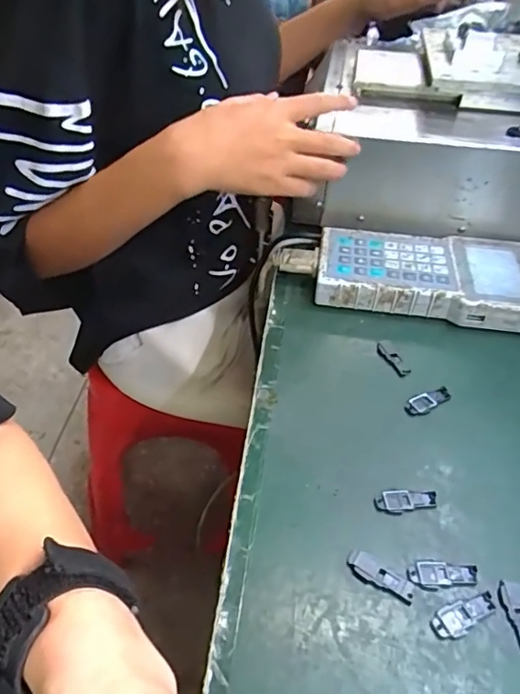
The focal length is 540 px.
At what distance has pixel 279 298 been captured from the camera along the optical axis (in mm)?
494

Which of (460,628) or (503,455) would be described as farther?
(503,455)

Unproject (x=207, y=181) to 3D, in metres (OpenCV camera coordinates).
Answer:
(-0.044, -0.138, 0.449)

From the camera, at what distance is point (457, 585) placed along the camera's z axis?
31.6 centimetres

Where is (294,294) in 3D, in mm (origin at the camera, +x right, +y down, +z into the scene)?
(32, -49, 501)

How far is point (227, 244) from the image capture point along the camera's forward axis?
24.98 inches

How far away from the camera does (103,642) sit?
20.3 cm

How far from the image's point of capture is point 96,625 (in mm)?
209

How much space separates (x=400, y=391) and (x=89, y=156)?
32.3cm

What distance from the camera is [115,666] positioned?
0.637 ft

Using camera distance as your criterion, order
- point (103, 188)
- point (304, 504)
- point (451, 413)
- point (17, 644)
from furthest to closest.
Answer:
point (103, 188)
point (451, 413)
point (304, 504)
point (17, 644)

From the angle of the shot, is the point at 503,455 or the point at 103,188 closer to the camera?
the point at 503,455

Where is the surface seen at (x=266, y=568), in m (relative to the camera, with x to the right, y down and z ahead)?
(0.004, 0.131, 0.319)

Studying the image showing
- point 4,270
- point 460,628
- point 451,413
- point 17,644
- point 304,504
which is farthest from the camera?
point 4,270

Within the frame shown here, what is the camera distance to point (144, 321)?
0.652 metres

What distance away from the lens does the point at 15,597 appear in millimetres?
221

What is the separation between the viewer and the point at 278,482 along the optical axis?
0.362 meters

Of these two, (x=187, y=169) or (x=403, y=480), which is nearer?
(x=403, y=480)

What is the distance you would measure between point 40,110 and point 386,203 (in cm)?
32.6

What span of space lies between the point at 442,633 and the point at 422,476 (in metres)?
0.098

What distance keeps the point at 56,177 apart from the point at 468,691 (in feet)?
1.510

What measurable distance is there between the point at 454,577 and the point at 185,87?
461mm

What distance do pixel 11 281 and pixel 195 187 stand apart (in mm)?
220
